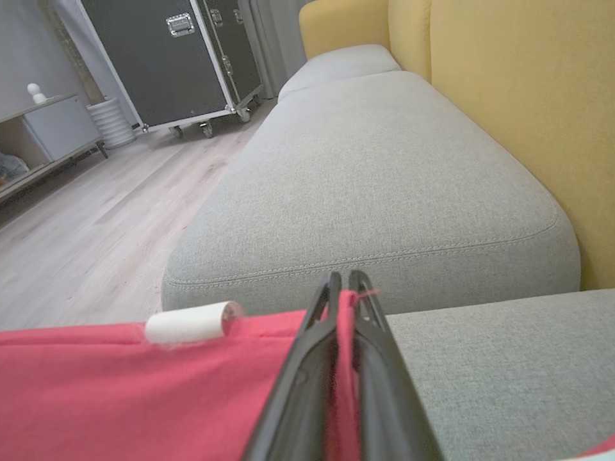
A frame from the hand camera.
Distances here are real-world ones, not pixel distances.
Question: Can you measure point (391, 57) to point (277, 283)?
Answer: 1.52 m

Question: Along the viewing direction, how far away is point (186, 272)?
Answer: 0.42 m

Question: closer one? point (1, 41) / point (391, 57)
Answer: Point (391, 57)

